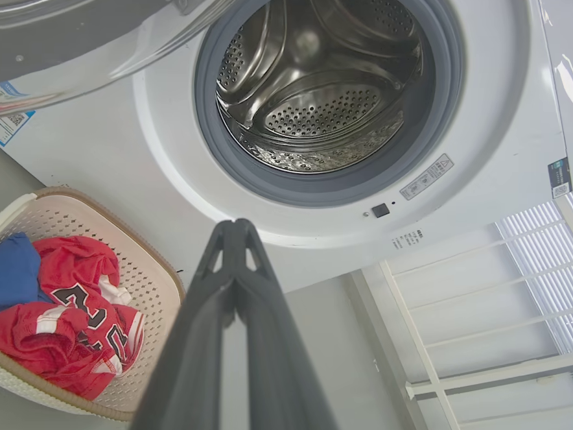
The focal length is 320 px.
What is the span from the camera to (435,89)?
16.49 inches

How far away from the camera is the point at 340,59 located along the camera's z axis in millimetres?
761

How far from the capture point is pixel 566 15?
354 millimetres

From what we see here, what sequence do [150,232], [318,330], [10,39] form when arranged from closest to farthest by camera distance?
[10,39] < [150,232] < [318,330]

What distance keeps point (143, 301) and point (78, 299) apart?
0.443ft

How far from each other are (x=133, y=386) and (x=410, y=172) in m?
0.517

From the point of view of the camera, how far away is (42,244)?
1.450 feet

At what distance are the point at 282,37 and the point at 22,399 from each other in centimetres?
82.1

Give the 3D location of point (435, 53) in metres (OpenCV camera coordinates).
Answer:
(0.175, -0.191, 0.388)

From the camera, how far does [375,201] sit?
533 millimetres

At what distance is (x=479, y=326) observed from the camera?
5.683 feet

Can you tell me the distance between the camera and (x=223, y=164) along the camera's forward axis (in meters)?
0.490

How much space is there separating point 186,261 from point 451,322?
1.691m

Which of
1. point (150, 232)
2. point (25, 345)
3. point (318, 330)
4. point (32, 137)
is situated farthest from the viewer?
point (318, 330)

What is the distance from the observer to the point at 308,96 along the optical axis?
0.810 meters

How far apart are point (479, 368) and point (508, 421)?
0.234 meters

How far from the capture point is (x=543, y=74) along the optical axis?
15.41 inches

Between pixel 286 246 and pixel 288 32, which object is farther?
pixel 288 32

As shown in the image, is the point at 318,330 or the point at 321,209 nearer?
the point at 321,209

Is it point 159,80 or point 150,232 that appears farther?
point 150,232

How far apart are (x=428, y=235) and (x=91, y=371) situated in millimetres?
539

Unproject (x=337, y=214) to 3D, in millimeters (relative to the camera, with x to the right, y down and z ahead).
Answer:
(83, -1, 549)

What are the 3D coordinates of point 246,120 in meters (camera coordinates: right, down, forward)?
(-0.110, -0.256, 0.847)
